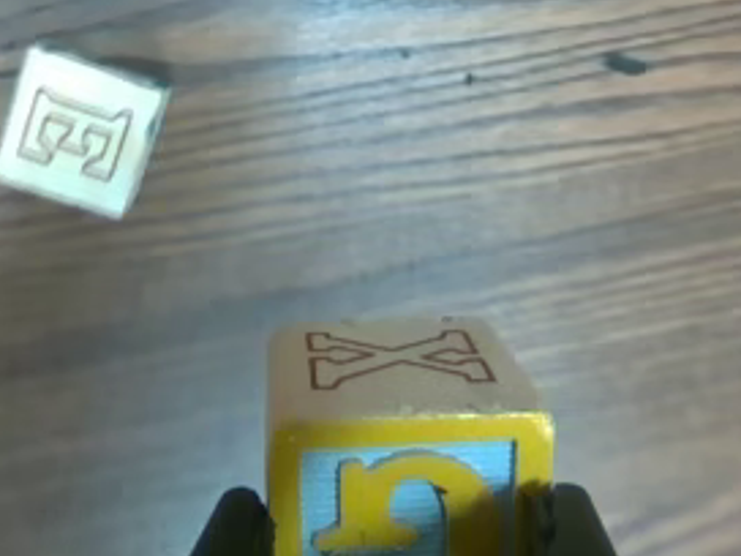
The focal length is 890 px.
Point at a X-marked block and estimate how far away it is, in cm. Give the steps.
Location: (85, 110)
Endpoints: (11, 108), (148, 153)
Size in pixels = √((148 - 11)² + (153 - 108)²) = 144 px
True size ≈ 3.0 cm
Depth = focal length × true size / size in pixels = 890 × 3.0 / 144 = 18.5 cm
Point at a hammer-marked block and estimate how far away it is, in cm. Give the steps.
Location: (412, 429)
Endpoints: (271, 493), (532, 493)
Size in pixels = 532 - 271 = 261 px
True size ≈ 2.7 cm
Depth = focal length × true size / size in pixels = 890 × 2.7 / 261 = 9.2 cm
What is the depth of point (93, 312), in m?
0.230
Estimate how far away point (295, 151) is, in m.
0.231
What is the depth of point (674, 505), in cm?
27.0
